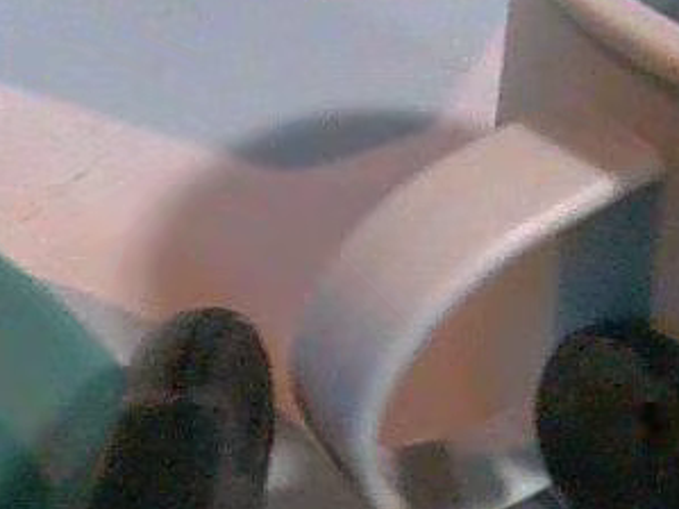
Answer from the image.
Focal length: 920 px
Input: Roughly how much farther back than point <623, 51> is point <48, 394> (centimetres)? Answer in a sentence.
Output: The difference in camera distance, point <48, 394> minus point <623, 51>, is 3.0 cm.
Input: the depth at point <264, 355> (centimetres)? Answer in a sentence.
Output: The camera sees point <264, 355> at a depth of 9.7 cm.
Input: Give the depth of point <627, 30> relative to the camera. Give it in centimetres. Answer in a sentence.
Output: The estimated depth of point <627, 30> from the camera is 8.3 cm.
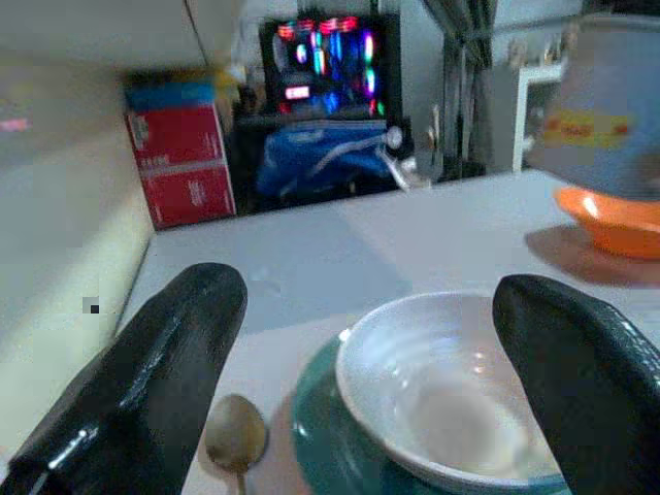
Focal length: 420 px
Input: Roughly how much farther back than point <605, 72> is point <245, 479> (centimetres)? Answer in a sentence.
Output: The difference in camera distance, point <245, 479> minus point <605, 72>, is 5.2 cm.
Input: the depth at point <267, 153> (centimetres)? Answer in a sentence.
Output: The camera sees point <267, 153> at a depth of 87.3 cm.
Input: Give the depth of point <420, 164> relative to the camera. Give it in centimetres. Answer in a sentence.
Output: The estimated depth of point <420, 164> from the camera is 101.8 cm.
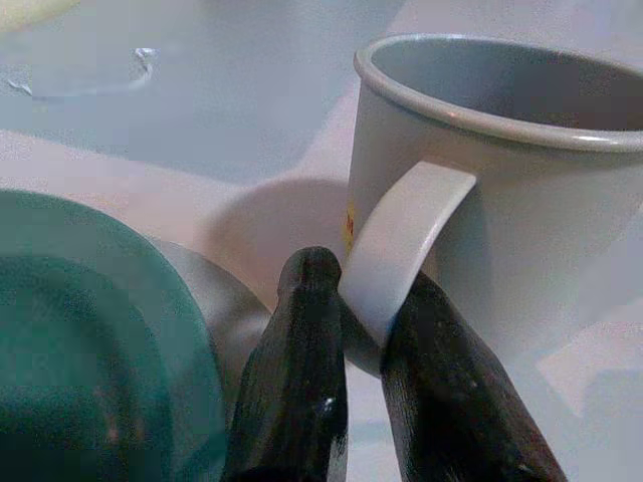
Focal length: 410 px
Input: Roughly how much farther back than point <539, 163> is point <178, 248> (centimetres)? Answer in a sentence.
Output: The difference in camera distance, point <178, 248> minus point <539, 163>, is 9.2 cm.
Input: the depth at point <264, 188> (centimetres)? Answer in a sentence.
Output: The camera sees point <264, 188> at a depth of 20.0 cm.
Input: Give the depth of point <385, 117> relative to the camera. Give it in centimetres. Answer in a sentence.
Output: The estimated depth of point <385, 117> from the camera is 9.9 cm.
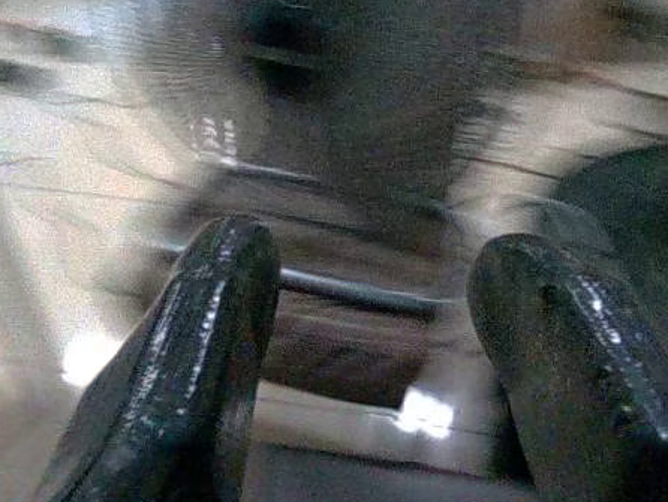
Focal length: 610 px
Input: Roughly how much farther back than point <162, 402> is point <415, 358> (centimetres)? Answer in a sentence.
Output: The difference in camera distance, point <415, 358> minus point <162, 402>, is 57.1 cm.
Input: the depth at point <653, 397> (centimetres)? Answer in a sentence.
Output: The camera sees point <653, 397> at a depth of 6.3 cm.
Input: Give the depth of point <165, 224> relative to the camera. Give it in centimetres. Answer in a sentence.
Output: The estimated depth of point <165, 224> from the camera is 73.5 cm.
